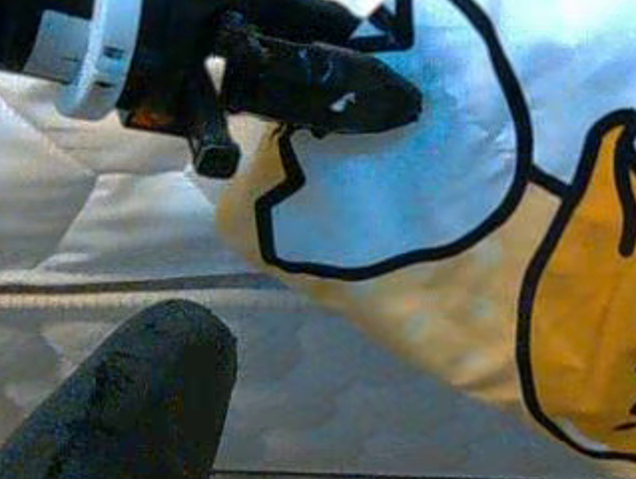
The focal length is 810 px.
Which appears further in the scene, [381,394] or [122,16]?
[381,394]

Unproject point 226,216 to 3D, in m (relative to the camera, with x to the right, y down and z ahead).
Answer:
(-0.035, -0.008, 0.325)

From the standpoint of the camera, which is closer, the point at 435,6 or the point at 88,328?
the point at 435,6

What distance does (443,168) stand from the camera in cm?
28.7

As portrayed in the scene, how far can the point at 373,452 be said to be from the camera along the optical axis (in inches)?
19.52

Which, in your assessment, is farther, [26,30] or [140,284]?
[140,284]

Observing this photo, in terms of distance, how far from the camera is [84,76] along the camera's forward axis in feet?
0.757

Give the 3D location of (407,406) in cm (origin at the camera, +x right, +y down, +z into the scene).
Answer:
(4.8, 9.0, 43.2)

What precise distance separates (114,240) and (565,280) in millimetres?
199

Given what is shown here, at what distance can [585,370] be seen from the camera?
12.10 inches

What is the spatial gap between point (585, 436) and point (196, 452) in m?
0.289

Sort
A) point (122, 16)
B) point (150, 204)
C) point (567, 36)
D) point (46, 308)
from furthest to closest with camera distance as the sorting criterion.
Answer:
point (46, 308), point (150, 204), point (567, 36), point (122, 16)

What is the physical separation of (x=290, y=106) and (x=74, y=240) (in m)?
0.169

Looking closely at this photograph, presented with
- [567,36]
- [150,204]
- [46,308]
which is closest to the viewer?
[567,36]

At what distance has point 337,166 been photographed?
0.298m

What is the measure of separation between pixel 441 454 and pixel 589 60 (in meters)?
0.295

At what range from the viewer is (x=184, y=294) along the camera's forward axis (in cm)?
38.4

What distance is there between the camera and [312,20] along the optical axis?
0.874 ft

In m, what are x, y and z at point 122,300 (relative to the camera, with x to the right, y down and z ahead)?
(-0.091, 0.030, 0.402)

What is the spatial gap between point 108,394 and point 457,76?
0.718 ft

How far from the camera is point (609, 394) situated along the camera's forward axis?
1.022 feet

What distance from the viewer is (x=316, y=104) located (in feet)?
0.848

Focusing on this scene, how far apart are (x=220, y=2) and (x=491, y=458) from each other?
33.3 centimetres
